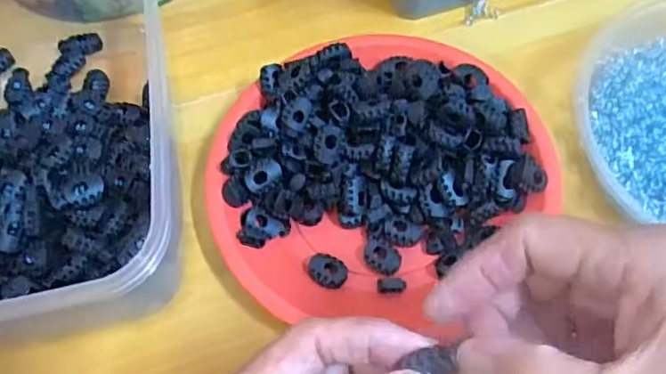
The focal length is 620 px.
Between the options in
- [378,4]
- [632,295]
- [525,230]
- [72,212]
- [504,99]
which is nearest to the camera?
[632,295]

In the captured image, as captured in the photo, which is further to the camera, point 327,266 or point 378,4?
point 378,4

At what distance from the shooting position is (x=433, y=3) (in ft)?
1.446

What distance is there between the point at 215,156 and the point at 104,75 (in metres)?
0.116

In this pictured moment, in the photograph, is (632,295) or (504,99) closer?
(632,295)

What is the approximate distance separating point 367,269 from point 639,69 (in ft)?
0.686

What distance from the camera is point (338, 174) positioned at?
13.95 inches

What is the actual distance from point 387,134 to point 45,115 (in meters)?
0.212

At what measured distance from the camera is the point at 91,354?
1.106ft

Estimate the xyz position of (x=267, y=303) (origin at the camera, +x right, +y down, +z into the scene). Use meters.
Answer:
(-0.035, 0.062, 0.330)

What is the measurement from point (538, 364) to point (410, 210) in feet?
0.578

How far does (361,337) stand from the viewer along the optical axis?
8.55 inches

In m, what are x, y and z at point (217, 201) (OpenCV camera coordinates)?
(-0.065, 0.008, 0.350)

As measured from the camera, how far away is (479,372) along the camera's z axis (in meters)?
0.201

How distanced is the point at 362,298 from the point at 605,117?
18.2cm

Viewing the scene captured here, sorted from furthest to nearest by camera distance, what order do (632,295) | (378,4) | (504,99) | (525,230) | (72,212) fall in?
(378,4) > (504,99) > (72,212) > (525,230) > (632,295)

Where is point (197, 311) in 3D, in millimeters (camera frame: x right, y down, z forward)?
(-76, 70, 350)

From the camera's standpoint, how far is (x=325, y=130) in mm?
351

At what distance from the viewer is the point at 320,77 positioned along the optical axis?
379 mm

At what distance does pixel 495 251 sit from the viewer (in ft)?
0.697

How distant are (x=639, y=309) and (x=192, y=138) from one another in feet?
0.957

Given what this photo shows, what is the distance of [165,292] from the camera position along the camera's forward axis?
34.8 cm

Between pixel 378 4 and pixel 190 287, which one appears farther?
pixel 378 4
